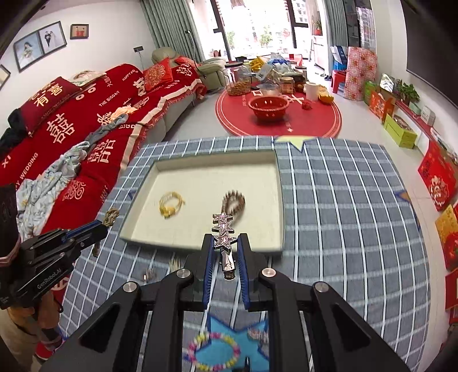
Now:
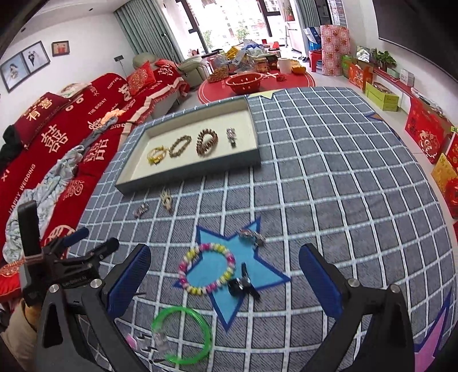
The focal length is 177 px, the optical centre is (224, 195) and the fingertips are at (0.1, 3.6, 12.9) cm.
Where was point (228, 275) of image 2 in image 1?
[233, 363]
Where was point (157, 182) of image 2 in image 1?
[166, 248]
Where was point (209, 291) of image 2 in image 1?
[215, 370]
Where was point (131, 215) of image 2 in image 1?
[136, 274]
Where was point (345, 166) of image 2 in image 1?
[362, 268]
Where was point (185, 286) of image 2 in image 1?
[194, 363]
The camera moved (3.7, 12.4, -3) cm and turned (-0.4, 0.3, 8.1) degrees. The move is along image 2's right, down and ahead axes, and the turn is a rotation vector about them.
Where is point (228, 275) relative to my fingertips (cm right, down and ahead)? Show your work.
Match in image 1: (233, 363)
Lens distortion: too large to triangulate
Depth by eye: about 18.1 cm
Right of the camera: about 0.5 cm
Down from the camera: about 8.9 cm
Offset = (right, down, depth) - fingertips = (0.5, 8.9, 18.1) - (0.1, 3.6, 12.9) = (0.4, 5.3, 5.2) cm
Is that point where the fingertips would close? no
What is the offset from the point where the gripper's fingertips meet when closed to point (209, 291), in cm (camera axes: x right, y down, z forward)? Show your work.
Match in image 1: (215, 370)
Lens distortion: too large to triangulate
Depth by eye: about 17.8 cm
Right of the camera: about -1.6 cm
Down from the camera: about 10.9 cm
Offset = (right, down, depth) - fingertips = (-1.6, 10.9, 17.8) - (0.1, 3.6, 12.9) = (-1.7, 7.3, 4.9) cm
Is that point where the fingertips would close? no
